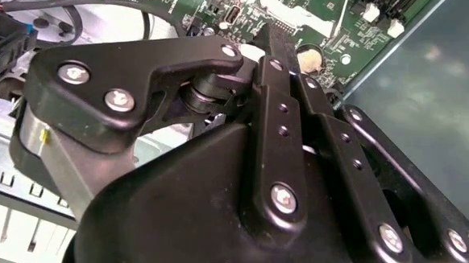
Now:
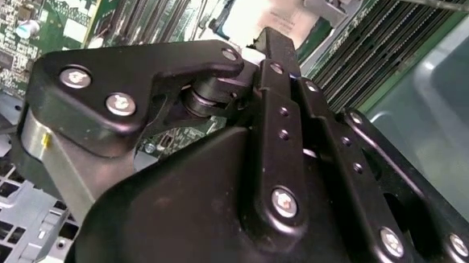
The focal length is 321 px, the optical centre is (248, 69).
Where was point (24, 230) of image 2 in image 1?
hidden
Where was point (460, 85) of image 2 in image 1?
out of view
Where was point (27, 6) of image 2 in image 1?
out of view
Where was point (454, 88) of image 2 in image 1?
out of view
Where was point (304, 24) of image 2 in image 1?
out of view
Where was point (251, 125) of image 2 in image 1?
on the gripper
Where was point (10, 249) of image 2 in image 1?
hidden
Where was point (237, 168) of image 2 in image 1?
on the gripper
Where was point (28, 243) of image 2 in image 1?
hidden
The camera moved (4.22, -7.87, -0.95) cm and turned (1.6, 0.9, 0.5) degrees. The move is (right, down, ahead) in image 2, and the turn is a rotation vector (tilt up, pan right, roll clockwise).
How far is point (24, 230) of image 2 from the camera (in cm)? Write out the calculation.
In image 1: hidden, so can't triangulate
Depth by eye ~ 22.1 cm
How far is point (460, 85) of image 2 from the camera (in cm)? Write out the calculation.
In image 1: out of view, so can't triangulate
Depth by eye ~ 16.4 cm
